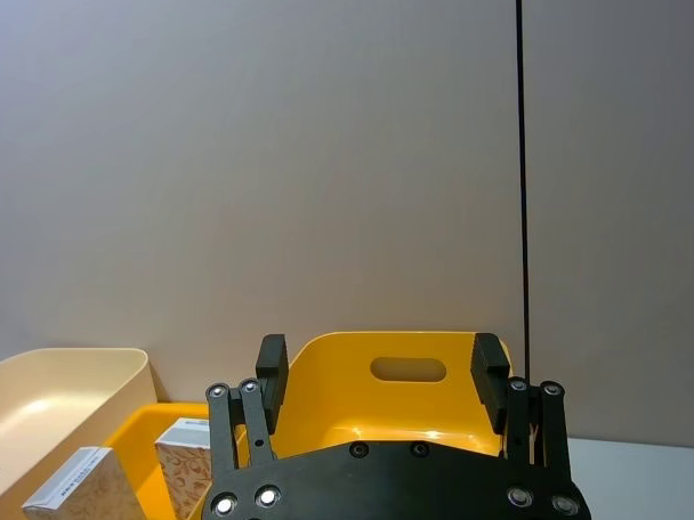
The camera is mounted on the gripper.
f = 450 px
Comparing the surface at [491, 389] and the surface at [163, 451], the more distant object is the surface at [163, 451].
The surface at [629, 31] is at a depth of 318 millimetres.
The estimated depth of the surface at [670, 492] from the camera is 380 millimetres.
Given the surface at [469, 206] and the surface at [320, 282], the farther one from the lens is the surface at [320, 282].
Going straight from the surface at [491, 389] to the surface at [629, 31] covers 310 millimetres.
